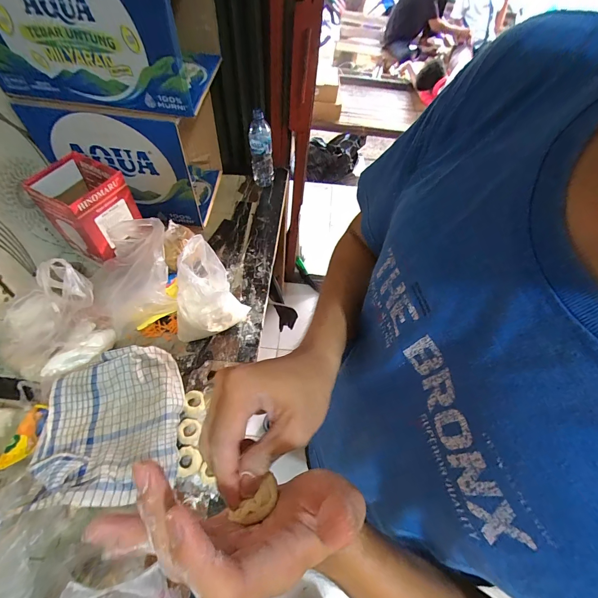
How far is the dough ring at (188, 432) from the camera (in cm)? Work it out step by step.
Edge pixels: (188, 418), (188, 445)
Actual span ≈ 5.4 cm
Apparent span = 445 − 418 = 27 px
Focal length ≈ 320 px
Depth = focal length × actual span / apparent span = 320 × 5.4 / 27 = 64.0 cm
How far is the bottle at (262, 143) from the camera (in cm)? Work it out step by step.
Edge pixels: (257, 108), (264, 187)
Actual span ≈ 24.0 cm
Apparent span = √((264 − 257)² + (187 − 108)²) = 79 px
Depth = focal length × actual span / apparent span = 320 × 24.0 / 79 = 97.2 cm
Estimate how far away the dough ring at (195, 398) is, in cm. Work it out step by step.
Edge pixels: (184, 400), (204, 400)
Actual span ≈ 4.1 cm
Apparent span = 204 − 184 = 20 px
Depth = focal length × actual span / apparent span = 320 × 4.1 / 20 = 65.6 cm
